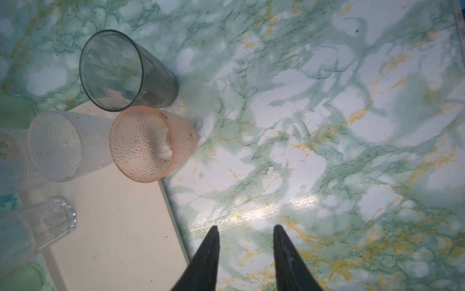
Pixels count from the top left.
### Project the fingertip-to-tray at 113,227 vector onto the approach axis: how long is it, in metres? Leave out the unit.
0.124

### How far should the hand move laterally to line up with the tray at 113,227, in metres? Leave out the unit. Positive means right.
-0.219

